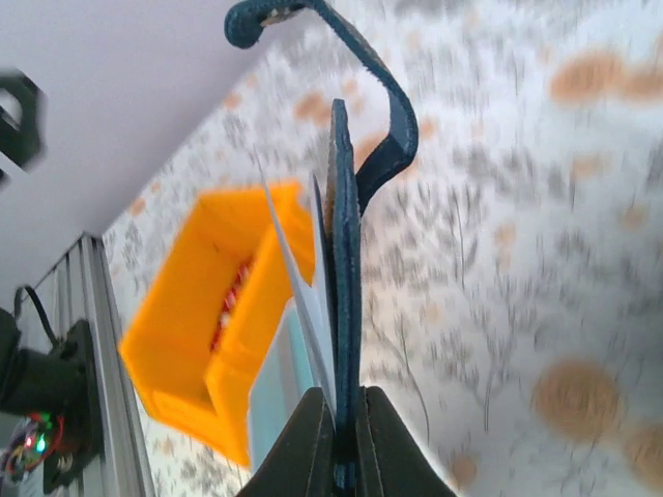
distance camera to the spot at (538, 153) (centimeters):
29.5
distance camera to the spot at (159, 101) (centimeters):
66.2
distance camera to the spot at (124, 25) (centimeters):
59.7
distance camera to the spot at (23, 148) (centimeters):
27.6
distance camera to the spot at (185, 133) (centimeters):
70.2
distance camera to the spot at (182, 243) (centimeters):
35.9
